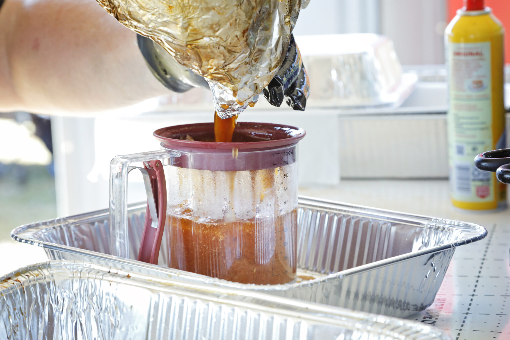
Question: Checking: how far is the plastic measuring jug at (217, 202) from the black heat-resistant glove at (289, 81)? Give it in cm. Format: JSON
Answer: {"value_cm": 13.7}

Question: Report the depth value at the red plastic lid at (234, 152). Give it in cm. Format: JSON
Answer: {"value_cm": 74.7}

Question: What depth does the camera see the red handle lever at (160, 204) at? Give it in cm. Format: JSON
Answer: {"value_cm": 77.4}

Question: Please tell me the depth of the plastic measuring jug at (217, 202) as seen from the camera. Give it in cm. Format: JSON
Answer: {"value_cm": 75.3}

Question: How far from the camera would you say the black heat-resistant glove at (289, 81) is? Give it in cm. Format: JSON
Answer: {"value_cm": 79.8}

